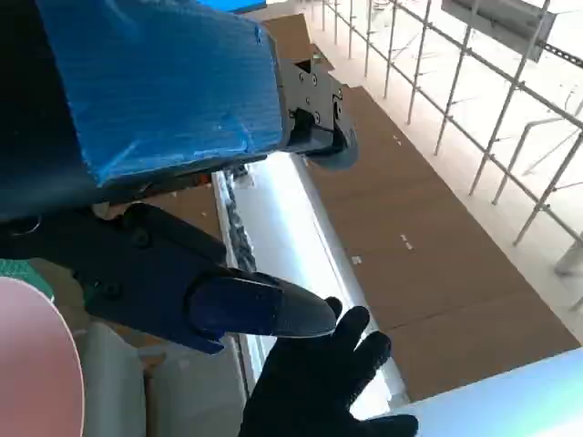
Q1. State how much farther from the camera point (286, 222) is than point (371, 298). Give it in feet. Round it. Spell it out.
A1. Two feet.

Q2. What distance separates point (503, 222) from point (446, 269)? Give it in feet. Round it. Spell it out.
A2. Three feet.

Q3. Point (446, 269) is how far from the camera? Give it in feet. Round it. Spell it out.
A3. Eight feet.

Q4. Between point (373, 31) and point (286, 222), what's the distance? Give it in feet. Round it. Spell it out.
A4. Ten feet.

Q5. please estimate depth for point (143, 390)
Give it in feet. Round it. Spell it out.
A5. Five feet.

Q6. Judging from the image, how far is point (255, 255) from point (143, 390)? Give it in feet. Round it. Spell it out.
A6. Five feet.

